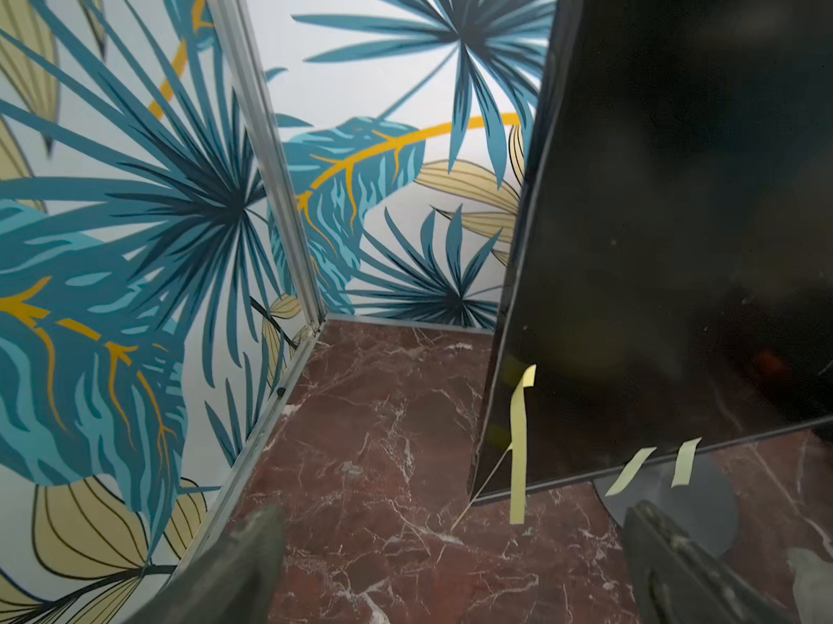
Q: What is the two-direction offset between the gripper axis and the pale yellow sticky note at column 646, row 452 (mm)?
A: 183 mm to the right, then 172 mm down
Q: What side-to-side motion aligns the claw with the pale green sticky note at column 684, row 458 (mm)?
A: 237 mm to the right
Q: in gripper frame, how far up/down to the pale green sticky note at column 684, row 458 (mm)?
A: 198 mm down
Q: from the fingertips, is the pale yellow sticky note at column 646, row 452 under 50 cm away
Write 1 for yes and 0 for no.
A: 1
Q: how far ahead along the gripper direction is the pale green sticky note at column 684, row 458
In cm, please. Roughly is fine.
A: 20 cm
